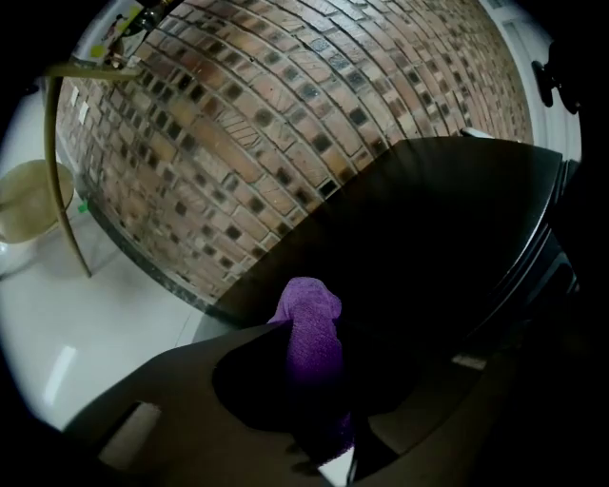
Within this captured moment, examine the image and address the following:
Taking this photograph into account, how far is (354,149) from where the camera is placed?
32.6 cm

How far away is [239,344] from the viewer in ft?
0.182

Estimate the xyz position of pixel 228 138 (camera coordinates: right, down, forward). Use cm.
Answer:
(-20.2, -26.7, 28.5)

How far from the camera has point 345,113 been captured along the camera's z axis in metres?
0.277

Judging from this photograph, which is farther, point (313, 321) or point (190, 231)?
point (190, 231)

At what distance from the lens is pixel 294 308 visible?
100mm

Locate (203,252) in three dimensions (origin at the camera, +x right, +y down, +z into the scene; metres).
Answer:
(-0.382, 0.030, 0.448)

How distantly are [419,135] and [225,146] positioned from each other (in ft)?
1.781

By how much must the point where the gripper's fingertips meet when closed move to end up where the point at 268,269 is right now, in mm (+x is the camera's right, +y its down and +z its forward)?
(-116, 15, 262)

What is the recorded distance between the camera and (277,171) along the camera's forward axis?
0.344 m

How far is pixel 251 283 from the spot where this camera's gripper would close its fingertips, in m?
0.344

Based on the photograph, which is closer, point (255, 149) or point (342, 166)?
point (255, 149)

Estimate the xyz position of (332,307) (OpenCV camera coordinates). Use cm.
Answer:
(1.8, 4.8, 10.3)

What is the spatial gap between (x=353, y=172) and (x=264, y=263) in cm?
36.9

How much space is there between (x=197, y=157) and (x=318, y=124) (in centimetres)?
32.9

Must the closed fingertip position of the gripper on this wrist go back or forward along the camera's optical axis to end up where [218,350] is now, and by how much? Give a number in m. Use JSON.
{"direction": "back", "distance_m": 0.062}

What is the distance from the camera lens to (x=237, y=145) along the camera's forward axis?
0.297m

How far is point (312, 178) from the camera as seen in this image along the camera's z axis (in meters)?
0.360

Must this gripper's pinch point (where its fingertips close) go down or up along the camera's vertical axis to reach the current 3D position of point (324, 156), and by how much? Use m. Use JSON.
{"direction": "up", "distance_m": 0.279}

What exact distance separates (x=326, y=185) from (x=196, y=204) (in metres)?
0.391

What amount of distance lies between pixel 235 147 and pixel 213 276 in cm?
47.2

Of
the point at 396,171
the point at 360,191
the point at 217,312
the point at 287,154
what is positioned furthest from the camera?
the point at 217,312

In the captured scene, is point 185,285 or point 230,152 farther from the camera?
point 185,285

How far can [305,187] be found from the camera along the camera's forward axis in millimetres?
372

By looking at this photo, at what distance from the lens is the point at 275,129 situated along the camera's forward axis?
289 millimetres

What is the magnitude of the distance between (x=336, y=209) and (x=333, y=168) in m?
0.127

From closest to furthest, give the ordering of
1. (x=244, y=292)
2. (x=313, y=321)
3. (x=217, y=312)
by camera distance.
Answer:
(x=313, y=321) → (x=244, y=292) → (x=217, y=312)
